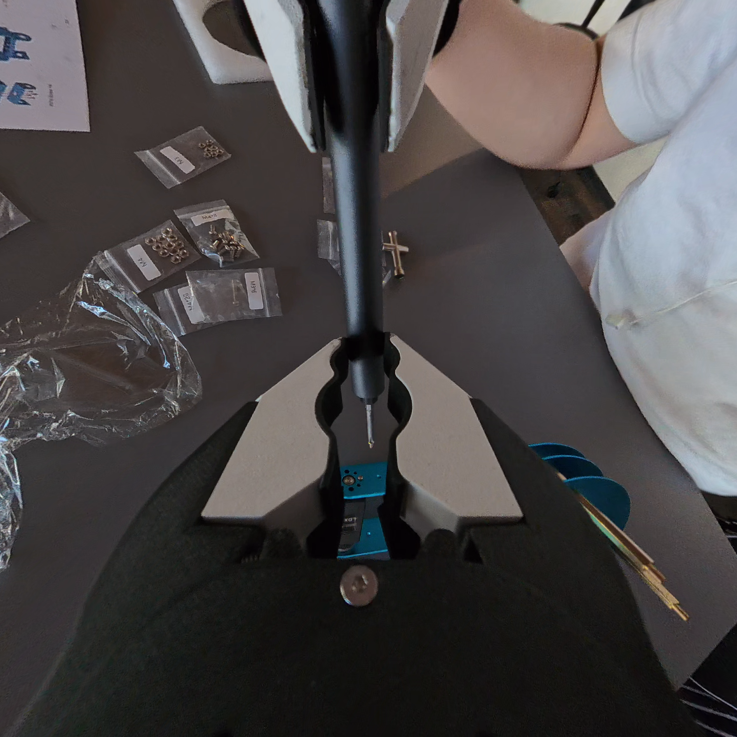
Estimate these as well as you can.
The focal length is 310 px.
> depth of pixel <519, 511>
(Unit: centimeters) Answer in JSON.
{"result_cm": 6.5}
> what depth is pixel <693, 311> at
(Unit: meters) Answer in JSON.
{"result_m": 0.237}
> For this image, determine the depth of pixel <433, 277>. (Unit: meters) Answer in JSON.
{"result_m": 0.297}
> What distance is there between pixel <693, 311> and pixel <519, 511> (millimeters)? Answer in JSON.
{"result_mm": 285}
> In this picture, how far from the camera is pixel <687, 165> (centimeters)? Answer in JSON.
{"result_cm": 23.7}
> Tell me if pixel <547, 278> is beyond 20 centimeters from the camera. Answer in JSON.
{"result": true}
